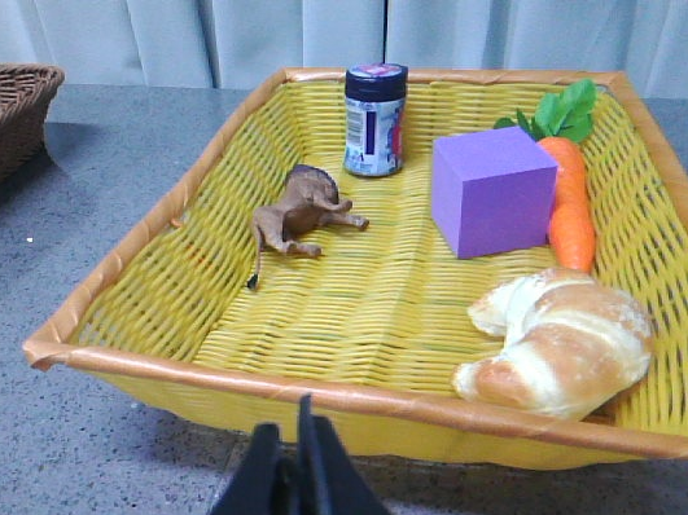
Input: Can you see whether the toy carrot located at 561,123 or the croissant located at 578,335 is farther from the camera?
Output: the toy carrot
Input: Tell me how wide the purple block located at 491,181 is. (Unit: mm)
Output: about 81mm
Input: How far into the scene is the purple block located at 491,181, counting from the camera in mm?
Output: about 386mm
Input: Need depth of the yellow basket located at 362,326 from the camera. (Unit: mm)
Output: about 367mm
